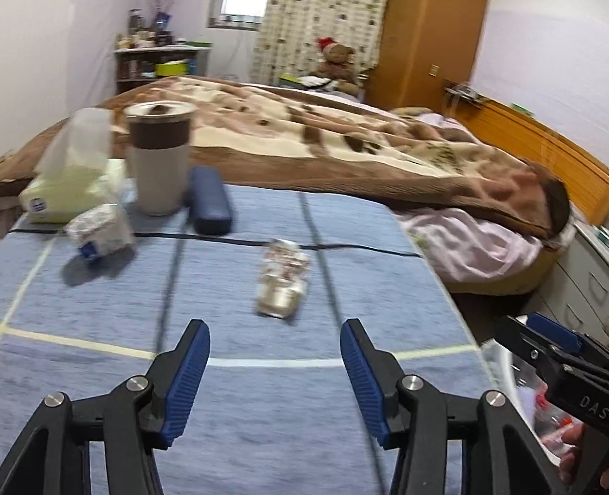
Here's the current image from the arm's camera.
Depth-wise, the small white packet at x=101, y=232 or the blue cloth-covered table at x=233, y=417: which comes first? the blue cloth-covered table
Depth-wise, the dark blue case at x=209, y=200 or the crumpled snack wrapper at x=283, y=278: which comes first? the crumpled snack wrapper
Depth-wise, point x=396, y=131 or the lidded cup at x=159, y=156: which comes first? the lidded cup at x=159, y=156
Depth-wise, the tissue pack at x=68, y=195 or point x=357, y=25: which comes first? the tissue pack at x=68, y=195
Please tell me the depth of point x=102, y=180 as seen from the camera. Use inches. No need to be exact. That's 11 inches.
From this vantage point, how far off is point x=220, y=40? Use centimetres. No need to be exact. The depth is 204 centimetres.
